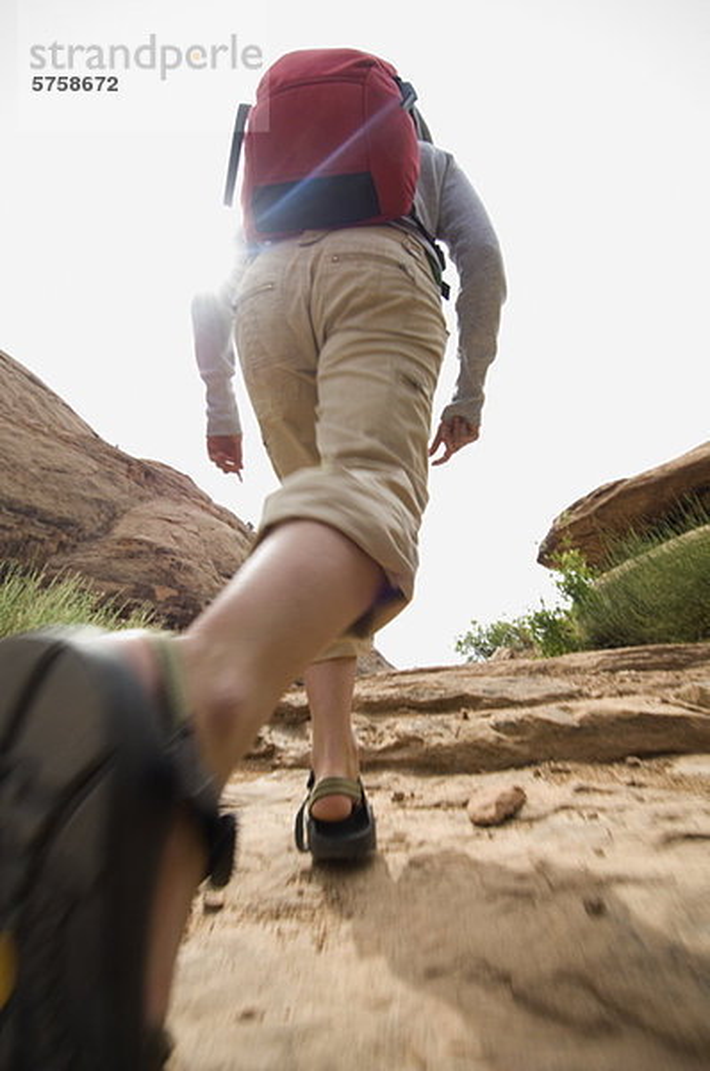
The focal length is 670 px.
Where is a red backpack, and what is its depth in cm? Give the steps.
Pixel: (325, 145)
Endpoints: (245, 225), (396, 74)
Size in pixels = sqrt((396 - 245)^2 + (225 - 74)^2) = 214 px
Physical size: about 37.5 cm
Depth = focal length * physical size / size in pixels = 670 * 37.5 / 214 = 117.4 cm
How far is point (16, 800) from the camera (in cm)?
56.2
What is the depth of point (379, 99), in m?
1.170
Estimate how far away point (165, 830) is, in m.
0.575
